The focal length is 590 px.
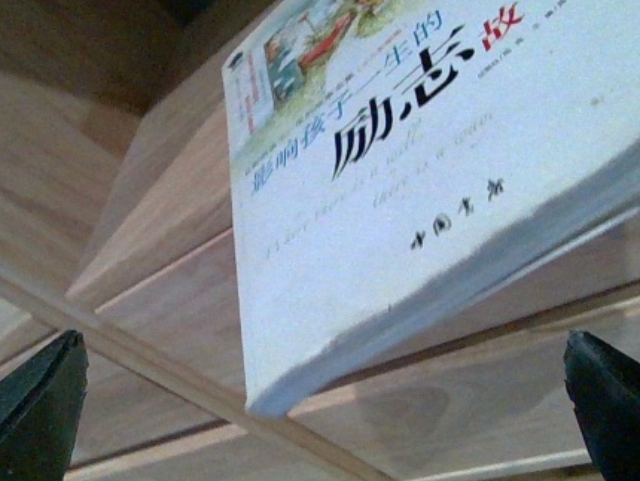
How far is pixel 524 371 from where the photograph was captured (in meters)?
0.345

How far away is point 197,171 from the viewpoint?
0.290 m

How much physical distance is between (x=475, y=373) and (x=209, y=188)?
0.192 metres

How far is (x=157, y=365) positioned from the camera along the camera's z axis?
0.358 metres

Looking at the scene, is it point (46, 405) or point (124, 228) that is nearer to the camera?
point (46, 405)

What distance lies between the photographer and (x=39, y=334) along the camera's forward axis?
13.84 inches

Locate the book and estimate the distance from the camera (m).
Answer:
(468,110), 0.154 m

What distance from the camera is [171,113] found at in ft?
1.302

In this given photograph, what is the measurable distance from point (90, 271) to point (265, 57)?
163 millimetres

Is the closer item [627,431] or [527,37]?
[627,431]

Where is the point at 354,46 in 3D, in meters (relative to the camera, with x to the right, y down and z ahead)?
(0.013, -0.071, 0.217)

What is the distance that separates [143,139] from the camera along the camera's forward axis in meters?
0.429

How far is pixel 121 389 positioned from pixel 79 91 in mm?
227

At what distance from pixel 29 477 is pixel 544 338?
0.286m

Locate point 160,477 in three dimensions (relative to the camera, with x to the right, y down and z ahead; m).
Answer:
(-0.143, 0.211, 0.524)

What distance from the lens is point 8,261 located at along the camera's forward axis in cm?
33.9

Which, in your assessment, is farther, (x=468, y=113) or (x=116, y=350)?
(x=116, y=350)

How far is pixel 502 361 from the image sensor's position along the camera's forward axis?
13.31 inches
